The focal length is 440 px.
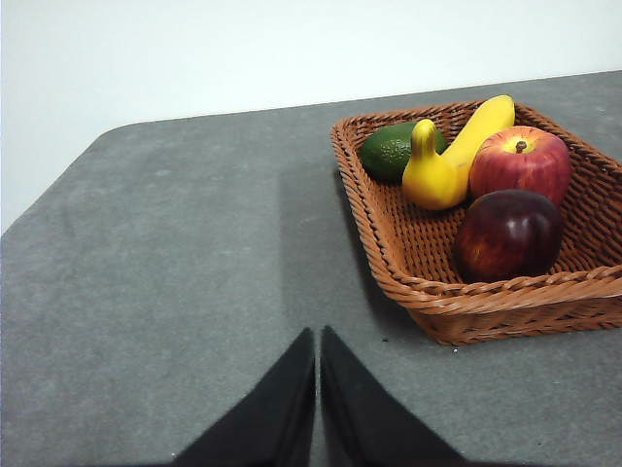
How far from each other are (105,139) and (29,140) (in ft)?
0.458

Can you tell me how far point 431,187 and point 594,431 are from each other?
18.0cm

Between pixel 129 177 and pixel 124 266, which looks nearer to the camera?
pixel 124 266

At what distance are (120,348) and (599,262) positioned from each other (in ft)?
1.071

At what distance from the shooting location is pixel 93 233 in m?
0.419

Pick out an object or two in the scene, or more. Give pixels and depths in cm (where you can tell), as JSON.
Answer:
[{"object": "red apple", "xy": [520, 161], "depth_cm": 31.1}, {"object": "green avocado", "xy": [391, 150], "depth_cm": 40.5}, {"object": "dark maroon plum", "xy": [507, 234], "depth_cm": 26.0}, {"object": "wicker basket", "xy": [408, 268]}, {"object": "yellow banana", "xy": [457, 157], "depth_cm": 35.8}]

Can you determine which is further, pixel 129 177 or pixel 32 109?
pixel 32 109

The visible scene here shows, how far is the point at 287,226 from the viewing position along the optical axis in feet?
1.311

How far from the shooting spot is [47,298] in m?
0.341

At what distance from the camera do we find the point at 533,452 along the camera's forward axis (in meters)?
0.210

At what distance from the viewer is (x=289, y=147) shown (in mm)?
561

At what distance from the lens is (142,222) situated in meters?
0.429

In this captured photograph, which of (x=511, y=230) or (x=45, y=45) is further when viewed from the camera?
(x=45, y=45)

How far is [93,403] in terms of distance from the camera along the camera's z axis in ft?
0.839

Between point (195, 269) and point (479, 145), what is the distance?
256 mm

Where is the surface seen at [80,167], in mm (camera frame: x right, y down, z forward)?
(-303, -84, 565)

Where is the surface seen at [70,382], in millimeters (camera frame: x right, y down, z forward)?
(-151, 91, 270)

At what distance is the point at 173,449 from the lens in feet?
0.745
